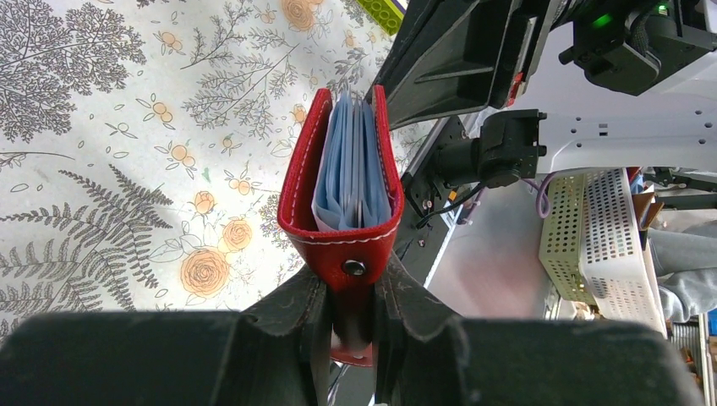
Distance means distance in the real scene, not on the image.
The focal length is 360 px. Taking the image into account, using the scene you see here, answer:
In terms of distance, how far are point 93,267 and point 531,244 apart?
0.775 m

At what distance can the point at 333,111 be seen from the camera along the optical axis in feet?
0.403

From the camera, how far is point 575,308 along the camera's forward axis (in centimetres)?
90.9

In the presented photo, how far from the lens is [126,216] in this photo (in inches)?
10.25

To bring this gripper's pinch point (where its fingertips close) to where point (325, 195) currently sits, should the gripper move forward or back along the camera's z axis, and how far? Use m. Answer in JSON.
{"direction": "back", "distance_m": 0.048}

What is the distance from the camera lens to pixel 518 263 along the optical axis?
0.728 metres

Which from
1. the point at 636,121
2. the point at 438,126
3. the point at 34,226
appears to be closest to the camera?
the point at 34,226

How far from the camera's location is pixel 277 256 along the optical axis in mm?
345

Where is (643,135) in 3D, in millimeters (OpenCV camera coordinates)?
(310, -78, 394)

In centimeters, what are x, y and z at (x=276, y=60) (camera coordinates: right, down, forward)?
(-8.5, -14.8, 36.7)

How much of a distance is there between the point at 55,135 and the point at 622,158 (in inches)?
20.58

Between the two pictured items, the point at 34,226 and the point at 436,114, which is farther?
the point at 34,226

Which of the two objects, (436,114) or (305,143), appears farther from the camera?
(436,114)

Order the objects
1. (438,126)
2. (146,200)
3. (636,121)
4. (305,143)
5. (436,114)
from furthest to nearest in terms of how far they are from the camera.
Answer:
(438,126) > (636,121) > (146,200) > (436,114) > (305,143)

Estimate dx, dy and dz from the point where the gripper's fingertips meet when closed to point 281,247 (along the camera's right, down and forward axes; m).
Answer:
(-0.073, 0.020, 0.200)

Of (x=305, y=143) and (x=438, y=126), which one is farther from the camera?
(x=438, y=126)

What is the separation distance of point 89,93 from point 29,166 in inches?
2.46

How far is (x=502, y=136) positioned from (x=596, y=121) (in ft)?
0.339

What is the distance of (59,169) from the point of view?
9.29 inches

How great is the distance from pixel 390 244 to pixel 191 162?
25.3 cm

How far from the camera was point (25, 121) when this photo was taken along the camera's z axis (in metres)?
0.227

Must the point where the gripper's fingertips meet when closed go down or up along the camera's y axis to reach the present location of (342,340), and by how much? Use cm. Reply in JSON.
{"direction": "down", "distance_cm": 2.9}

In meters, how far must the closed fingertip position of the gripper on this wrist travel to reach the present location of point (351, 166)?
0.052

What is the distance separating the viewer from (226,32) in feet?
1.086

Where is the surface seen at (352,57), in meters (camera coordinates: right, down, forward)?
(-0.010, -0.185, 0.448)

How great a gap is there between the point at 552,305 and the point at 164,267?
2.756 ft

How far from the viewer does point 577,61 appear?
26.3 centimetres
